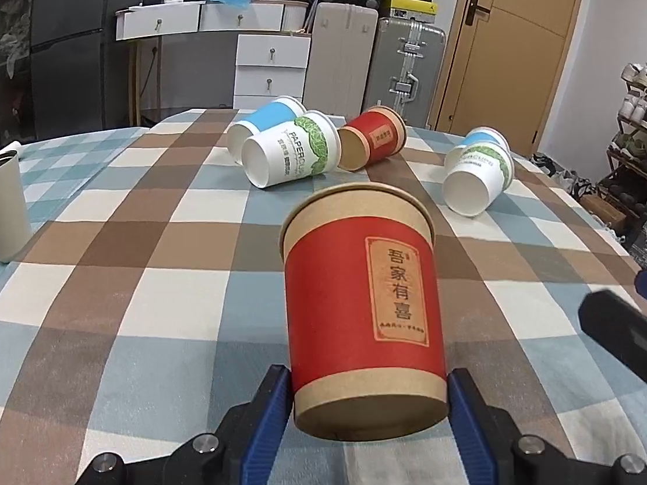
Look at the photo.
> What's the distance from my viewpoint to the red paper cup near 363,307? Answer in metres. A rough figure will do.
approx. 0.12 m
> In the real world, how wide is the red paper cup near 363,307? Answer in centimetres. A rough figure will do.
approx. 6 cm
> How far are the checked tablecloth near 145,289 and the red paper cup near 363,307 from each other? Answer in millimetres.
approx. 193 mm
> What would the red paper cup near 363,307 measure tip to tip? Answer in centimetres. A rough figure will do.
approx. 11 cm
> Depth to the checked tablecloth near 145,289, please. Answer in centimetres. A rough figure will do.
approx. 23 cm
